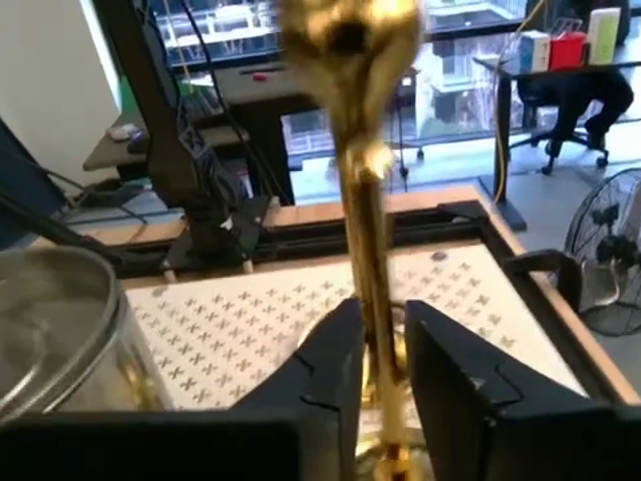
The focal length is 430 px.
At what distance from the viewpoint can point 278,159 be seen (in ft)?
3.425

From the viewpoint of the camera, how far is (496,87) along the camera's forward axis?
7.376 ft

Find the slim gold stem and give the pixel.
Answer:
(367,254)

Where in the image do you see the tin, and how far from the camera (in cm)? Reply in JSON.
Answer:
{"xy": [12, 333], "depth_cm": 9.4}

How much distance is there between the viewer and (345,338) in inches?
3.15

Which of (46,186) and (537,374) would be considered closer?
(537,374)

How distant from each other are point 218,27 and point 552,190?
259.7 centimetres

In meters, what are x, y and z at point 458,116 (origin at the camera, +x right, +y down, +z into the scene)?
(1.138, -1.012, 3.464)

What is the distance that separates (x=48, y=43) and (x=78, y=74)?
23.4 centimetres

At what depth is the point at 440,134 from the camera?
3.510 metres

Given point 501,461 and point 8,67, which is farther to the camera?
point 8,67

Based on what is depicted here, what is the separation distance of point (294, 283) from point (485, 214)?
16.36 inches

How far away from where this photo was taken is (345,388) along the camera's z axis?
0.065m

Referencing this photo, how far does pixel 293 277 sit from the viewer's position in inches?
10.39

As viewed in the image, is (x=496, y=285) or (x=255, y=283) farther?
(x=255, y=283)

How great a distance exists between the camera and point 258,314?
23.6 cm

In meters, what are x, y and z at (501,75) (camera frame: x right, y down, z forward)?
(0.891, -0.811, 2.056)

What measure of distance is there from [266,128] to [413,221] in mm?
512

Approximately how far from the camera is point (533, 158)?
3.005 metres
